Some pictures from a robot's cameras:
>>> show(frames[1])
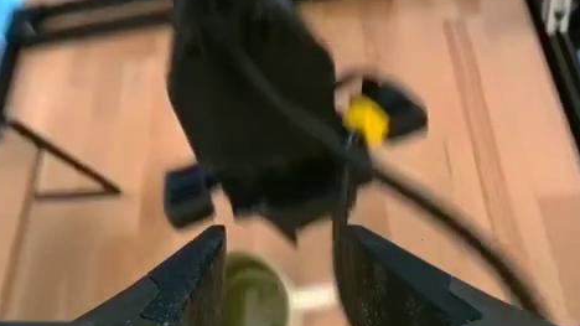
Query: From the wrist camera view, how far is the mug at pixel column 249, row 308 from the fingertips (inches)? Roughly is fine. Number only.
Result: 12
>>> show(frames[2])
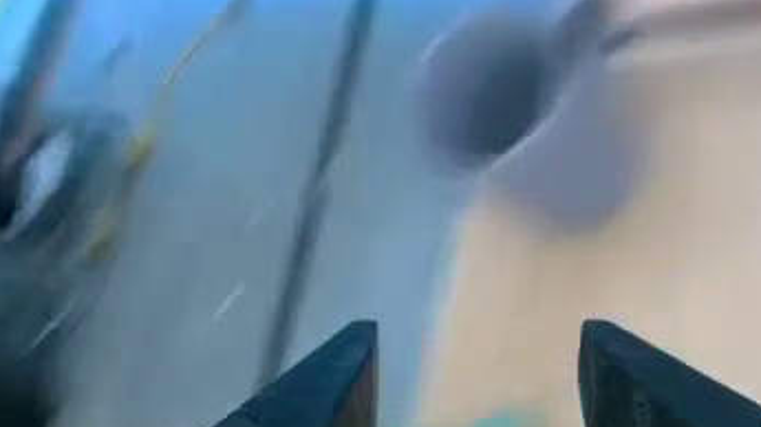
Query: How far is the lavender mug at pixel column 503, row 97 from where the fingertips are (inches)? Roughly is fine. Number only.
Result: 13
